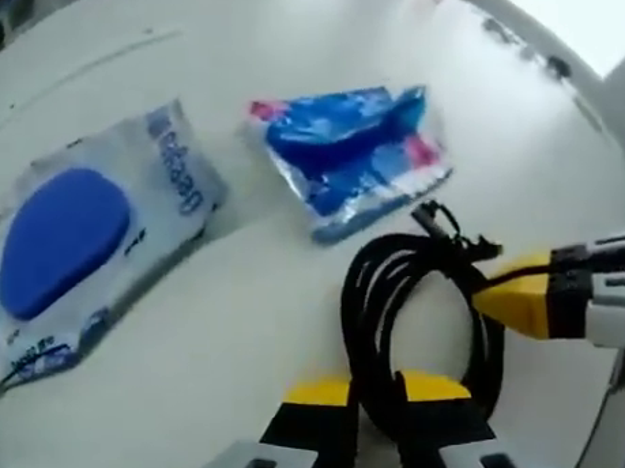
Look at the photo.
The crumpled blue-and-pink packet located at x=347, y=162 closer than the point at x=516, y=293? No
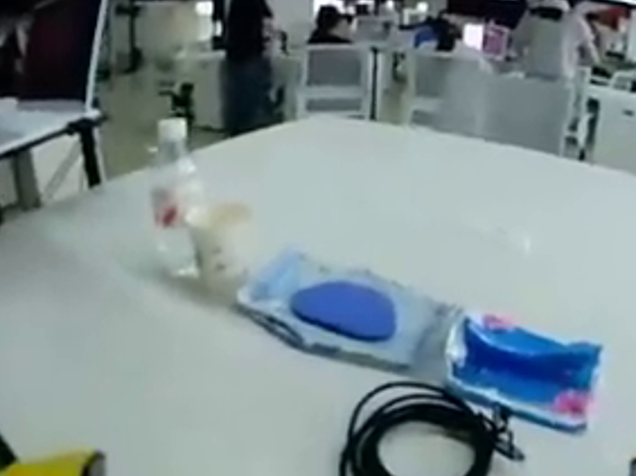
The point at x=504, y=179 closer than the small cup located at x=219, y=247? No
